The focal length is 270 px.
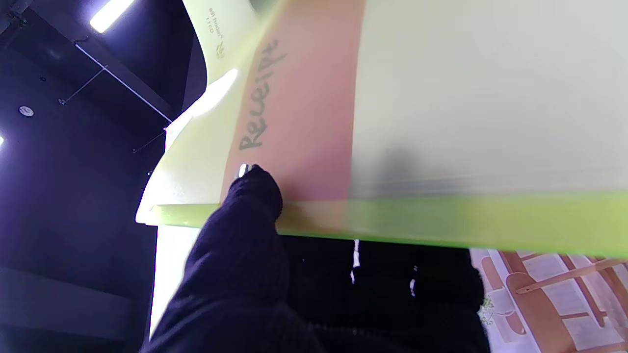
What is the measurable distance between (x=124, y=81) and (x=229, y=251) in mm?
3579

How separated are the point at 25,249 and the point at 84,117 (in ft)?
4.690

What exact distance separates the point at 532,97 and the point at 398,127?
0.045 metres

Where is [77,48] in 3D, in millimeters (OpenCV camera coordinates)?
(-2178, -1314, 2489)

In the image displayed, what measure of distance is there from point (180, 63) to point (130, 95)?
0.831 metres

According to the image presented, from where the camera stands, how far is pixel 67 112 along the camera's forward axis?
2633 mm

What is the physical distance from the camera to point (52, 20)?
7.438 ft

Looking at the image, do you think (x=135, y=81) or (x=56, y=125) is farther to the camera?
(x=135, y=81)

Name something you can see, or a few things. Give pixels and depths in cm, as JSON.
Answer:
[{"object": "receipt", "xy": [294, 112], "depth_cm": 14.9}]

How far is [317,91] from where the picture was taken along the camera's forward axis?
0.145m

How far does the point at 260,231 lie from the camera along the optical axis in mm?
79

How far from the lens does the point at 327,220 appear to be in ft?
0.380

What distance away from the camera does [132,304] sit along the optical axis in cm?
239.3

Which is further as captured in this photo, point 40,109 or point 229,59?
point 40,109

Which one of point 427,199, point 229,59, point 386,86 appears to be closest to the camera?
point 427,199

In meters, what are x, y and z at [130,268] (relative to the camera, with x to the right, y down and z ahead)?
(-1.761, 0.806, 2.642)

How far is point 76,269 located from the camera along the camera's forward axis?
7.411 feet

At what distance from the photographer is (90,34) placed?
99.54 inches
